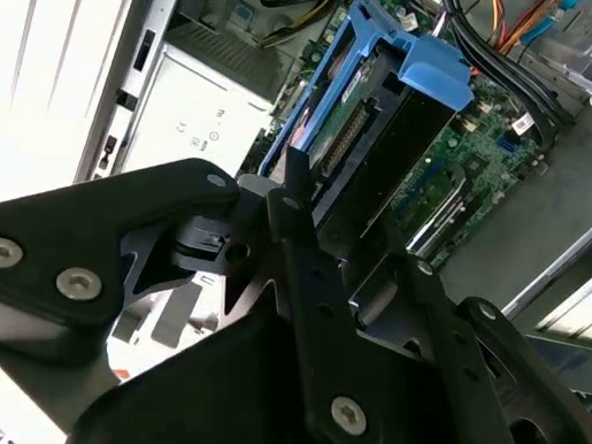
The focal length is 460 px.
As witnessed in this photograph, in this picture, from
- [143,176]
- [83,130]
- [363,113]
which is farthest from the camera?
[83,130]

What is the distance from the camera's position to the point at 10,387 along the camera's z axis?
2.49 inches

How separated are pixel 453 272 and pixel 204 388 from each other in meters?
0.463

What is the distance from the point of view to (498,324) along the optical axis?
0.371 ft

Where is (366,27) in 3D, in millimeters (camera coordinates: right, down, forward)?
(22, -62, 144)

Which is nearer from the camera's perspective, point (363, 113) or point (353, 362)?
point (353, 362)

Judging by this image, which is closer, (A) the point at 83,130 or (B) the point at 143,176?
(B) the point at 143,176

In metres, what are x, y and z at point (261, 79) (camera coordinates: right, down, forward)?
(-0.025, -0.102, 0.327)

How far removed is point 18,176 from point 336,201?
0.521 meters

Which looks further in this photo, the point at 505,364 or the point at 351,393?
the point at 505,364

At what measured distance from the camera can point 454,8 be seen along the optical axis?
13.06 inches

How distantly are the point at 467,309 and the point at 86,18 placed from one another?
0.456 metres

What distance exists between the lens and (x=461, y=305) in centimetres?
11.8

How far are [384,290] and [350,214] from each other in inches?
1.01

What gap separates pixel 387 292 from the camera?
12.2 cm

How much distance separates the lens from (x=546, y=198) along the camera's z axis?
16.12 inches

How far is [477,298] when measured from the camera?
12.2 cm

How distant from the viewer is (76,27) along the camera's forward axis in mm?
439

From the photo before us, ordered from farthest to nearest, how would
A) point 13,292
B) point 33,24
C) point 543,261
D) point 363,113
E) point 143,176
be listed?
point 33,24 > point 543,261 > point 363,113 > point 143,176 > point 13,292

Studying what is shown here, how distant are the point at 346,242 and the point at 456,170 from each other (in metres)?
0.307

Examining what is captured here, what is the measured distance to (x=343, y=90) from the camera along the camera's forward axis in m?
0.144

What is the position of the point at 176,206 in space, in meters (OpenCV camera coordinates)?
(-0.025, -0.003, 0.096)

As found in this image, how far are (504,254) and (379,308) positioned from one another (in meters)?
0.342
